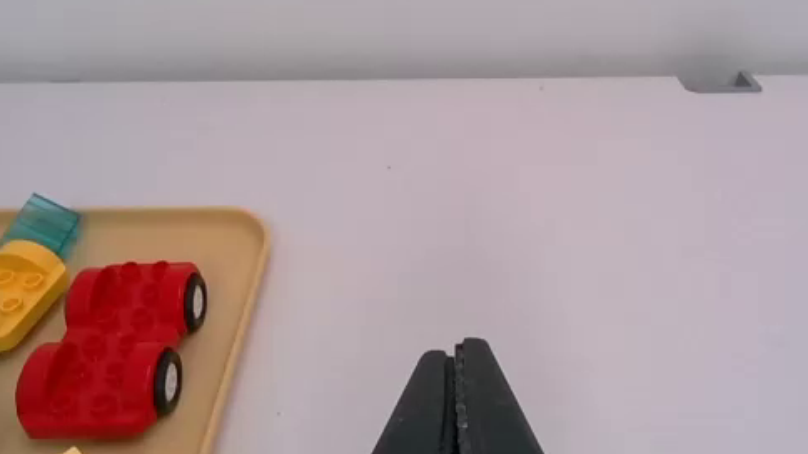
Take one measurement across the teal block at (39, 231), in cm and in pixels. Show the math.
True size ≈ 3.5 cm
Opposite edges: (14, 220), (72, 246)
Apparent size = √((72 - 14)² + (246 - 220)²) = 64 px
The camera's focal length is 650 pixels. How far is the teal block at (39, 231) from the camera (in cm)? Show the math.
Depth = focal length × true size / apparent size = 650 × 3.5 / 64 = 35.5 cm
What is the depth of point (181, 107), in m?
0.52
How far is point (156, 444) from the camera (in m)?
0.28
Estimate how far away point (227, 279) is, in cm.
35.7
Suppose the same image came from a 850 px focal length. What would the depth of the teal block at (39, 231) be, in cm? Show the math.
Depth = focal length × true size / apparent size = 850 × 3.5 / 64 = 46.5 cm
